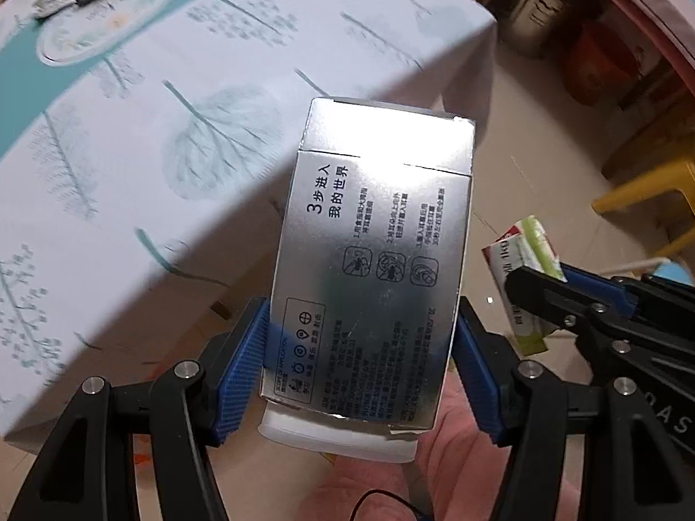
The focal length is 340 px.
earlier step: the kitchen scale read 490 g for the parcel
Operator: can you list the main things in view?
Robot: silver box, black and blue gripper, leaf-patterned tablecloth, yellow stool, reddish bucket, pink trousers
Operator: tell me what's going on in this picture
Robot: a black gripper with blue pads is holding a silver box over a tiled floor, next to a table with a leaf-patterned cloth.
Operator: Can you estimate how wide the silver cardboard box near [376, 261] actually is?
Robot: 63 mm
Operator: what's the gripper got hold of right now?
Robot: it's holding a silver box with chinese text printed on it.
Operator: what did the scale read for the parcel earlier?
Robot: 490 g
